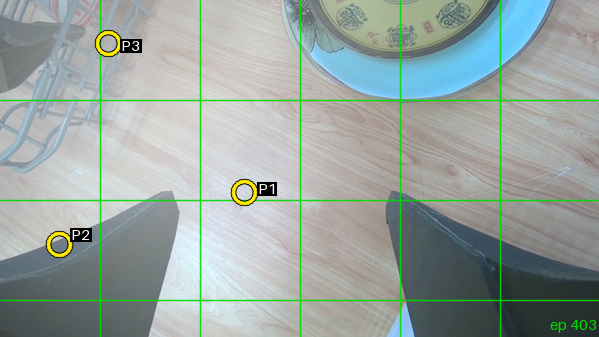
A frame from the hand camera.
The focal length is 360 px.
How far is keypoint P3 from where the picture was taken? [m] 0.357 meters
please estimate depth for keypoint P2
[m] 0.089 meters
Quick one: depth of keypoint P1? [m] 0.326 meters
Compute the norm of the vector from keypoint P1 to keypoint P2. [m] 0.238 meters
